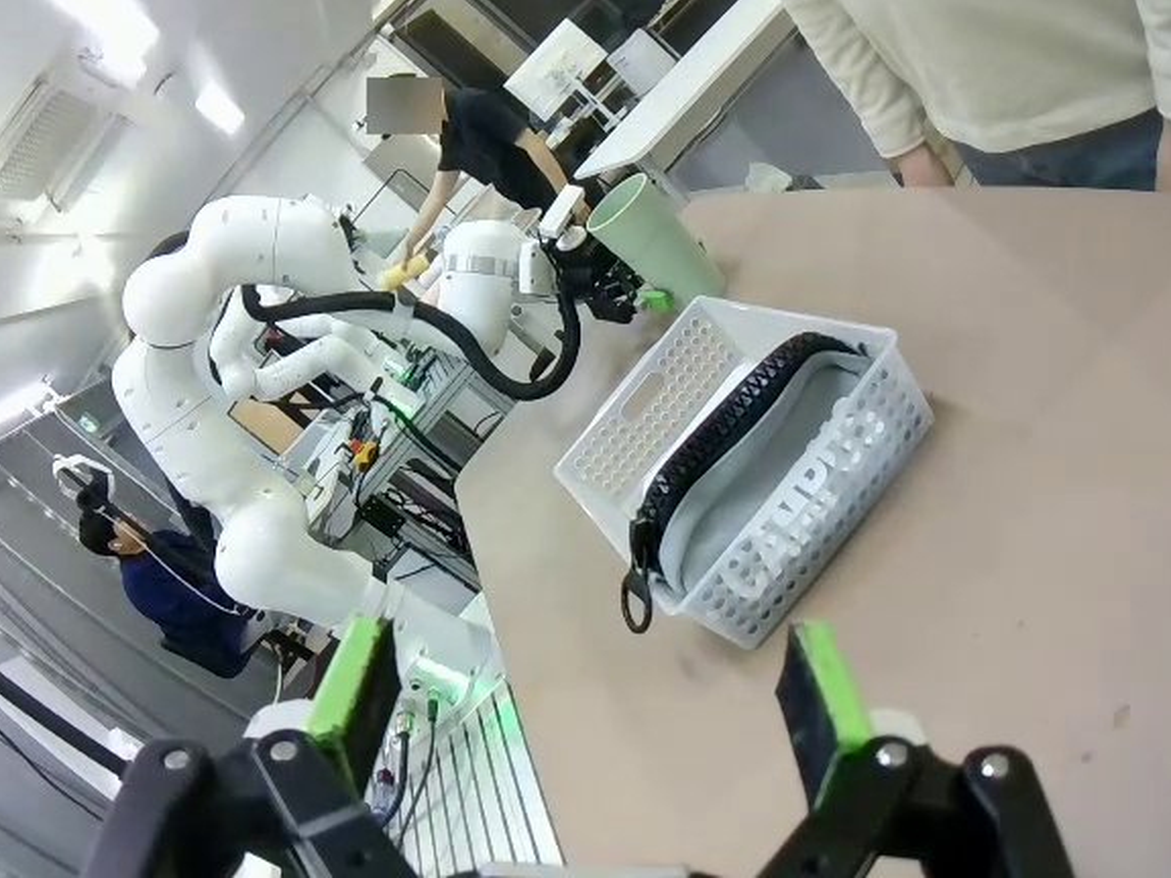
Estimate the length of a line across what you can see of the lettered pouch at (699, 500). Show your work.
Real size ≈ 20.6 cm
Endpoints: (622, 596), (829, 339)
Apparent size = sqrt((829 - 622)^2 + (596 - 339)^2) = 330 px
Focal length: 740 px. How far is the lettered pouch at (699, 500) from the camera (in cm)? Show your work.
Distance = focal length * real size / apparent size = 740 * 20.6 / 330 = 46.2 cm
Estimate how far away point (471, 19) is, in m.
5.489
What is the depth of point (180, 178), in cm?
416.1
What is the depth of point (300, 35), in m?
4.180
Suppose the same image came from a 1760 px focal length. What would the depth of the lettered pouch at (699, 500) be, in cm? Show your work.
Distance = focal length * real size / apparent size = 1760 * 20.6 / 330 = 109.9 cm
